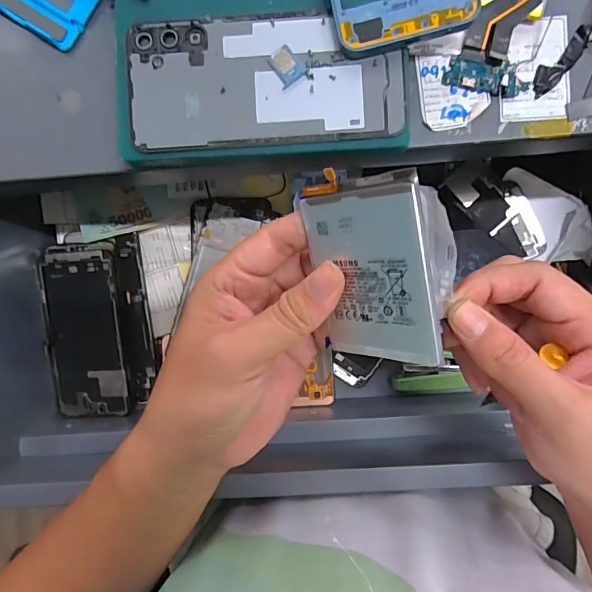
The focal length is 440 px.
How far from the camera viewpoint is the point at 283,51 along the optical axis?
0.243 metres

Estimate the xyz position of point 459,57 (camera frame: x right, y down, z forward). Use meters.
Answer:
(0.097, -0.141, 0.257)

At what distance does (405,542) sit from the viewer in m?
0.251

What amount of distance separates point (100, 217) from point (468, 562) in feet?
1.256

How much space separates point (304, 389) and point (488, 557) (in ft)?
0.641

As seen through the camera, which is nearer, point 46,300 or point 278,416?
point 278,416

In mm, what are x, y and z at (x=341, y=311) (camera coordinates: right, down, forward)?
(23, 8, 218)

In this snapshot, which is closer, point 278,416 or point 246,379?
point 246,379

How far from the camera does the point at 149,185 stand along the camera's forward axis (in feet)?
1.326

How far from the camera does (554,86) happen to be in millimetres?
254

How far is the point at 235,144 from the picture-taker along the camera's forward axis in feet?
0.809

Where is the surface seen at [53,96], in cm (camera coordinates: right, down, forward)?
(-14.9, -12.2, 26.8)

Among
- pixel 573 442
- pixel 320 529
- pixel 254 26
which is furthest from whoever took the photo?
pixel 320 529

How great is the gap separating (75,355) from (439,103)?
1.216 feet

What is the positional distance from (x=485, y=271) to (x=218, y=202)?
9.72 inches

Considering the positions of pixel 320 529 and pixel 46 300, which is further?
pixel 46 300

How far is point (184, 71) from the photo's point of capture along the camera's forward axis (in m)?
0.245

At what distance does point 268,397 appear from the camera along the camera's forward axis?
244 millimetres

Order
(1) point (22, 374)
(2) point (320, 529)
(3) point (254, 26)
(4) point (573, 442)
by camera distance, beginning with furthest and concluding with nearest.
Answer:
(1) point (22, 374), (2) point (320, 529), (3) point (254, 26), (4) point (573, 442)

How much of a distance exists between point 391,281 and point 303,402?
0.230 meters

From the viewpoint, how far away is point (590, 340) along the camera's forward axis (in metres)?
0.202

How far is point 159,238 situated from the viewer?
16.34 inches

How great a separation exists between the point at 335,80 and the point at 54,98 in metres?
0.173
